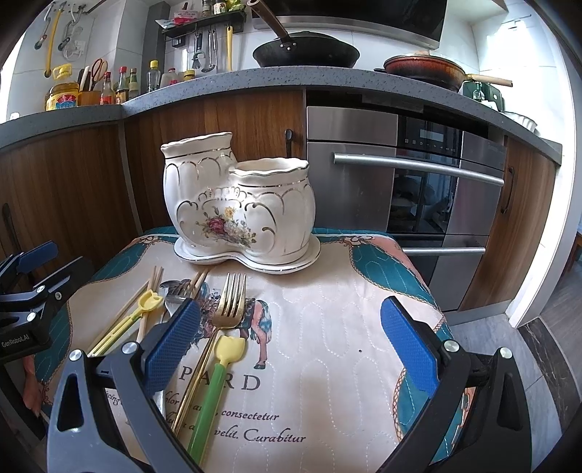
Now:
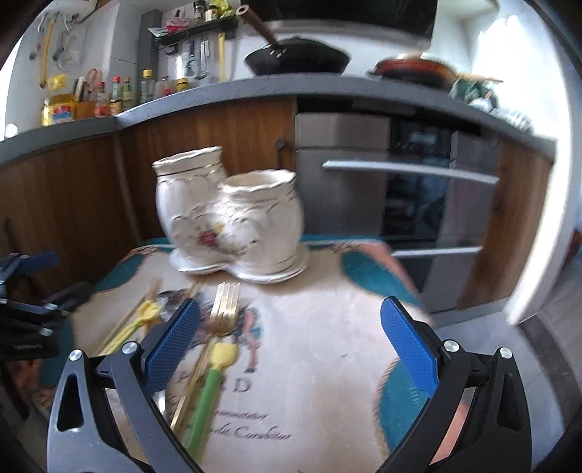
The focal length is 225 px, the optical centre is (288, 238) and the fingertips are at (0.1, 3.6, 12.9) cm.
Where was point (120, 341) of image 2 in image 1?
[118, 333]
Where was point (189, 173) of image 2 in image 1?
[198, 156]
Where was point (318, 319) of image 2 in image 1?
[331, 313]
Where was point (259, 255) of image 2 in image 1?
[269, 244]
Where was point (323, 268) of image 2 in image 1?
[334, 260]
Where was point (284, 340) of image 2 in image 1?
[295, 334]
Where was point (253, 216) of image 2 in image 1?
[265, 202]
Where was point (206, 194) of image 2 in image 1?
[215, 178]
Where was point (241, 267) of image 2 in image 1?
[250, 256]
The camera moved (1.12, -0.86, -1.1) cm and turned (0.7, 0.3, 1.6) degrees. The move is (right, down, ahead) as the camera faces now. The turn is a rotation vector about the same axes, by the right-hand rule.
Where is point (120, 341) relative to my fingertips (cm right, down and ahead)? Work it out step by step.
Same point in image 1: (118, 333)
Lens distortion: too large to triangulate
Estimated depth ≈ 15.5 cm
Right of the camera ≈ -16.3 cm
Down from the camera ≈ 10.0 cm
Offset = (right, down, depth) - fingertips = (-16.3, 10.0, 15.5) - (0.1, 3.6, 12.9) = (-16.4, 6.4, 2.6) cm
Would closing now pinch that exact spot? no
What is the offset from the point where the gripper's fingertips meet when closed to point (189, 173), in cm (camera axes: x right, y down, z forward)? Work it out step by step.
Same point in image 1: (198, 156)
Lens distortion: too large to triangulate
Estimated depth ≈ 20.9 cm
Right of the camera ≈ -10.2 cm
Down from the camera ≈ -6.7 cm
Offset = (right, down, depth) - fingertips = (-10.2, -6.7, 20.9) - (0.1, 3.6, 12.9) = (-10.3, -10.3, 8.0) cm
Would closing now pinch that exact spot? no
